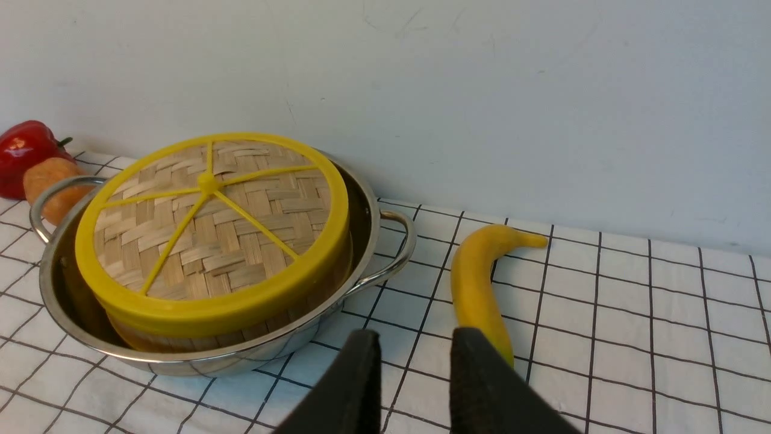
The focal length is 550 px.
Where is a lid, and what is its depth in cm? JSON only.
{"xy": [212, 229], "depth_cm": 42.8}
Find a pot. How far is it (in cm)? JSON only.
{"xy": [76, 311], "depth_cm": 42.0}
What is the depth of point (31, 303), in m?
0.50
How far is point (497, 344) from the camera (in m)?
0.43
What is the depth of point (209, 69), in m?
0.58
